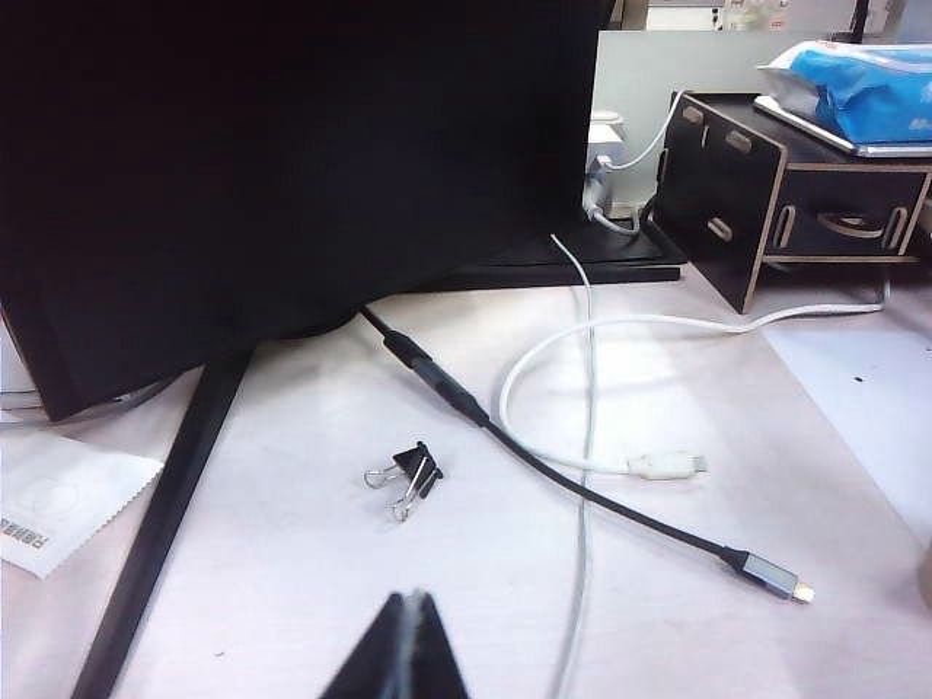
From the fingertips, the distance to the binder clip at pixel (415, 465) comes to 21.6 centimetres.
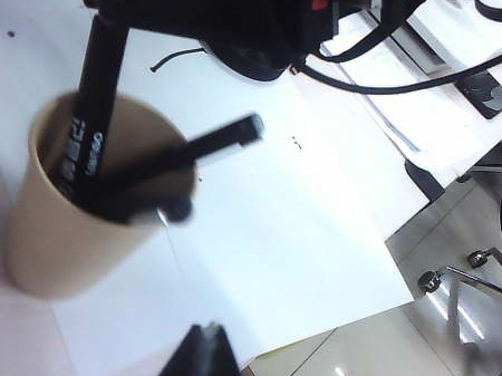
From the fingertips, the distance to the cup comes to 14.5 centimetres.
